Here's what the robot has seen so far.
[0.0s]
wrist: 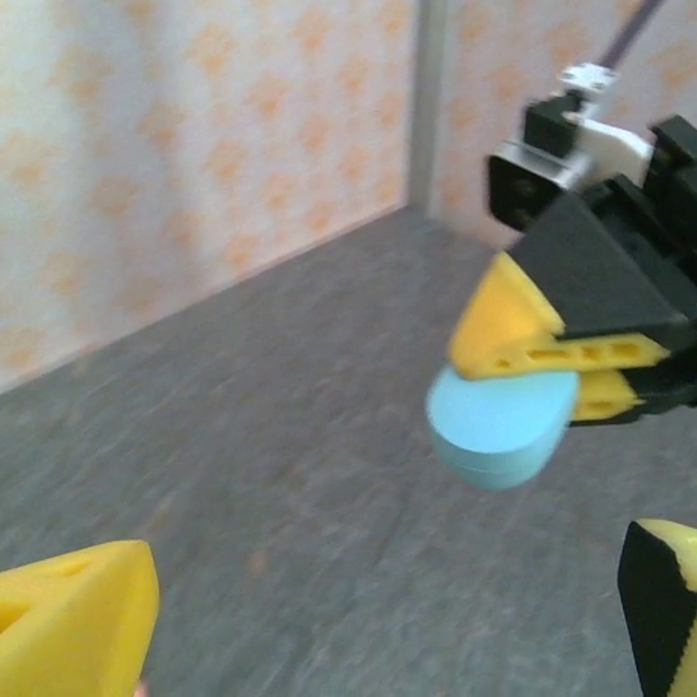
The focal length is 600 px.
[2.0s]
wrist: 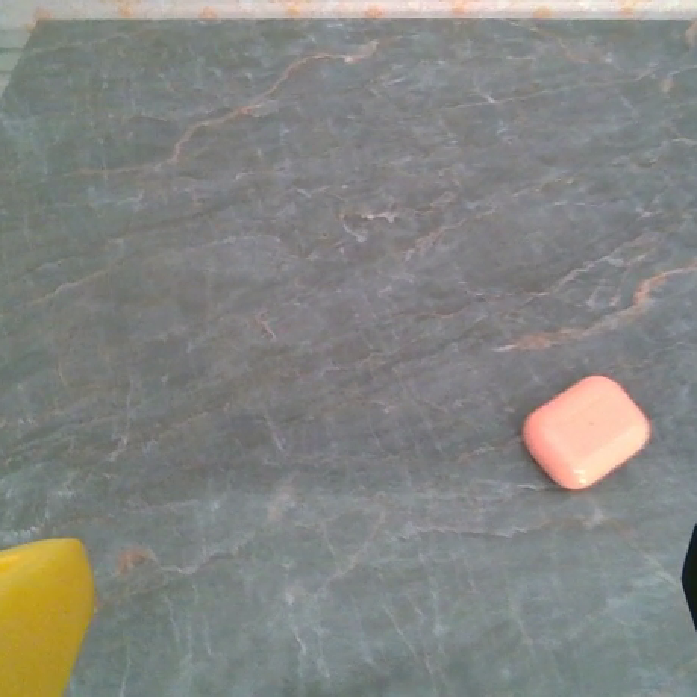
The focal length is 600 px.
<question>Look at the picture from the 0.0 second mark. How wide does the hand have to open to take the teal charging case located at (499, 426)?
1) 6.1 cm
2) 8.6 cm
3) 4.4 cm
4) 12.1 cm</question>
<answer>3)</answer>
